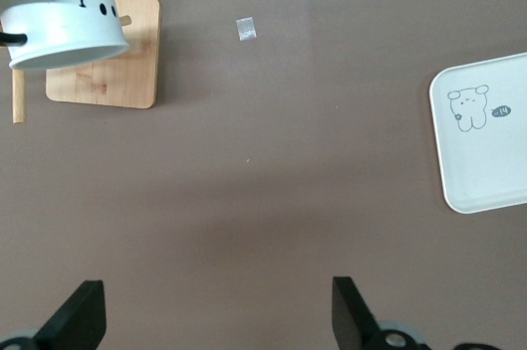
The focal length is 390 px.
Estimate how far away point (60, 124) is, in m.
0.579
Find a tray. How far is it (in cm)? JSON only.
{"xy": [495, 106], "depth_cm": 55.9}
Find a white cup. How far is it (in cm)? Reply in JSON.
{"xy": [57, 12], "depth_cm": 27.9}
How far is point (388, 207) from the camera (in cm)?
58.1
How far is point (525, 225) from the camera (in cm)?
57.9
